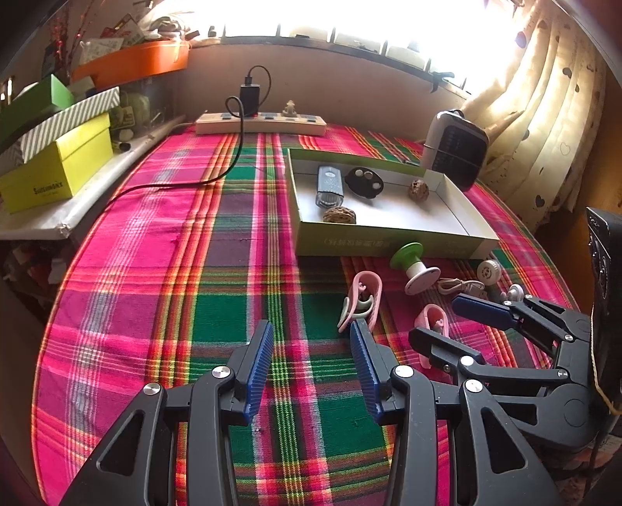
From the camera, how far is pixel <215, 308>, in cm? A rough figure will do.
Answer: It's roughly 15 cm from the lens.
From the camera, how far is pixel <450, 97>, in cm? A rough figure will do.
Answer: It's roughly 48 cm from the lens.
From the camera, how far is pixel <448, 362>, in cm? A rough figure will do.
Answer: It's roughly 11 cm from the lens.
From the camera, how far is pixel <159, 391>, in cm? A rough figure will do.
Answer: It's roughly 6 cm from the lens.
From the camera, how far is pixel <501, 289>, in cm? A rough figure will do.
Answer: It's roughly 22 cm from the lens.
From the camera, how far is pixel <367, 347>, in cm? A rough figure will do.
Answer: It's roughly 9 cm from the lens.
